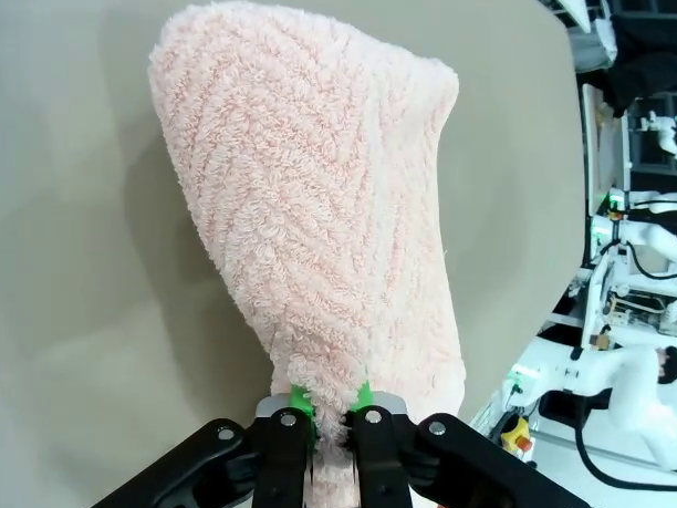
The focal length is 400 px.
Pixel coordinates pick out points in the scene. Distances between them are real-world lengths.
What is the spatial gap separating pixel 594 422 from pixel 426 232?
3.070 meters

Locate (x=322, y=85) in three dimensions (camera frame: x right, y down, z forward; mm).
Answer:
(-5, -51, 115)

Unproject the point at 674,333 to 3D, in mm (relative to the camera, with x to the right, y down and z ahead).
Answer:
(3829, 878, 3341)

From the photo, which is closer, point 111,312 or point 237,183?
point 237,183

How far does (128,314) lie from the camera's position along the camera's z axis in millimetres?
166

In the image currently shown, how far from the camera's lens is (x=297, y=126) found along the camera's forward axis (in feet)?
0.376

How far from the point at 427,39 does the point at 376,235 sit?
0.265 metres

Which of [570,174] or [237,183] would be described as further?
[570,174]

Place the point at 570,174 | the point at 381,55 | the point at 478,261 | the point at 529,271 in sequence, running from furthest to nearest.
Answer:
the point at 570,174 > the point at 529,271 > the point at 478,261 > the point at 381,55

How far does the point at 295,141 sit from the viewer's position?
0.115 meters

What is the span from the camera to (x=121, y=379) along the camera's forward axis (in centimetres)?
16.4

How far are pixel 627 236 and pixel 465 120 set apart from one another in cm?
168.1

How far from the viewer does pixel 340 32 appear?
11.6 centimetres

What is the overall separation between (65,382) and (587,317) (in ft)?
6.891

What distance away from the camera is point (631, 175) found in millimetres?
3203

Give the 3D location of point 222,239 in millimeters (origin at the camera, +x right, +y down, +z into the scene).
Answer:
(-35, -4, 118)

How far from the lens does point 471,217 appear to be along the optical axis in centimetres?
39.5

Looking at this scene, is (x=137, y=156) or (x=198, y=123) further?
(x=137, y=156)

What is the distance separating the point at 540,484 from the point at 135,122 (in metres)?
0.198

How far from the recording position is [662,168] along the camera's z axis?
9.741 ft

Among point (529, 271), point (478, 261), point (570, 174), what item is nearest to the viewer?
point (478, 261)

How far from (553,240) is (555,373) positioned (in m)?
0.363

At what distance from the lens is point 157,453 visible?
0.179m
